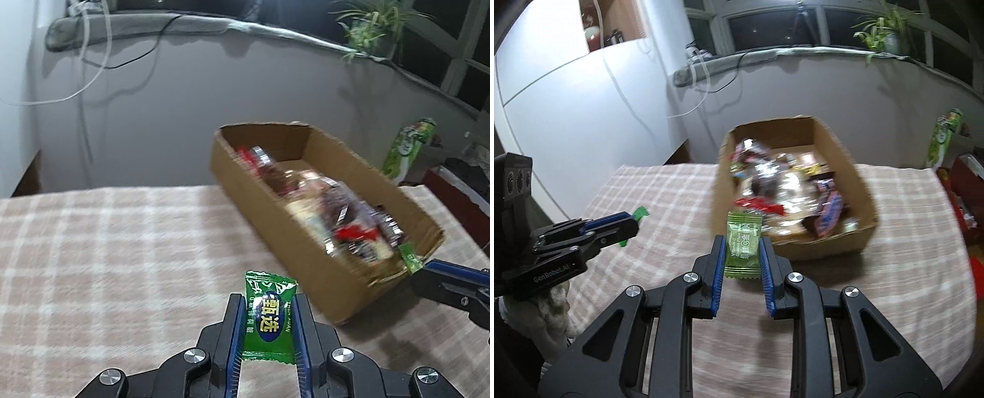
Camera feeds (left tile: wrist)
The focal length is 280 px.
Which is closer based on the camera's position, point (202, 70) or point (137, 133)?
point (202, 70)

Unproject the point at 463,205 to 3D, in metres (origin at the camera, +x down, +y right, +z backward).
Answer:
(0.000, 0.657, -0.662)

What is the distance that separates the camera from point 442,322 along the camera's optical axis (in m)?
0.22

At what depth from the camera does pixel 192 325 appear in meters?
0.19

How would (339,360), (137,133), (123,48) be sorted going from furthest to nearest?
(137,133), (123,48), (339,360)

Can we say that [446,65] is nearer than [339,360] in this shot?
No

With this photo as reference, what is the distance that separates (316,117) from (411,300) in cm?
61.5

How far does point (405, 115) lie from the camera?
0.81m

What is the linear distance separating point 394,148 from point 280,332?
38.03 inches

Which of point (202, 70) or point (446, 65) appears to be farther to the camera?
point (446, 65)

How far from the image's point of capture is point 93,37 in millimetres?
468

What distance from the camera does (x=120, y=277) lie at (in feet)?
0.70

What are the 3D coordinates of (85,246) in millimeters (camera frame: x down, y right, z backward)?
(40, -150, -228)

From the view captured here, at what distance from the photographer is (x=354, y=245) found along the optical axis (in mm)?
211

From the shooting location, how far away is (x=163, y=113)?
0.64 metres

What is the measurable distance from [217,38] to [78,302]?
58.9 centimetres

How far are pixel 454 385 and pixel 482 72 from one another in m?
2.29

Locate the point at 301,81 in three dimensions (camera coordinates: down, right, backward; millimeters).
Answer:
(-310, 140, -678)

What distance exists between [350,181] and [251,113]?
41.7cm

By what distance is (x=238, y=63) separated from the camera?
61.2 centimetres

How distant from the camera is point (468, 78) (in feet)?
4.93

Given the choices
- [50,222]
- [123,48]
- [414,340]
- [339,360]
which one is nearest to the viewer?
[339,360]

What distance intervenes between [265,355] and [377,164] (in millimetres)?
971
